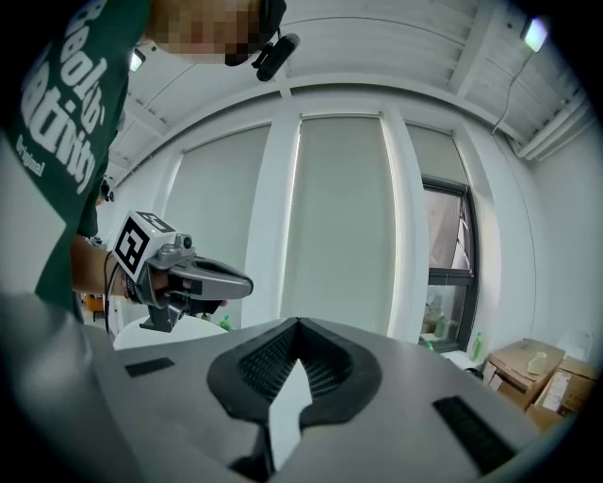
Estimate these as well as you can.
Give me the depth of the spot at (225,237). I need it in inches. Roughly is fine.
That's 42 inches.
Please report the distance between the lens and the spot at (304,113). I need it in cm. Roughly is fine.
Approximately 105 centimeters.
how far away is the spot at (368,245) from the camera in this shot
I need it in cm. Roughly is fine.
About 88 centimeters.
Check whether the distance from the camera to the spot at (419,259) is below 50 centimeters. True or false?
false
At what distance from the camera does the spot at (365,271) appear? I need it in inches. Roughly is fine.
Roughly 34 inches from the viewpoint.
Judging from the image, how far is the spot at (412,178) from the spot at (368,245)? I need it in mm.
I'd say 499 millimeters.
